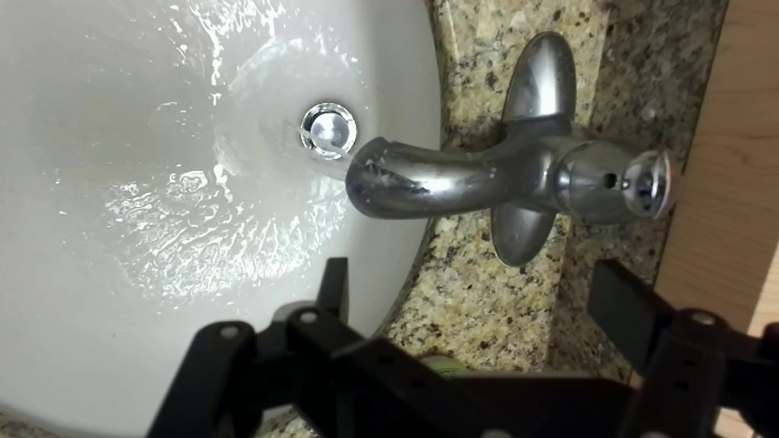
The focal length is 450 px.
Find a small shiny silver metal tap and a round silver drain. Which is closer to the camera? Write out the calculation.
Small shiny silver metal tap: pixel (552, 171), depth ≈ 24.8 cm
Round silver drain: pixel (328, 126), depth ≈ 41.7 cm
Compare the depths: 24.8 < 41.7
Closer to the camera: small shiny silver metal tap
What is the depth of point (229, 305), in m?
0.399
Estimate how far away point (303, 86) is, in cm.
39.7
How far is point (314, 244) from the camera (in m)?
0.426
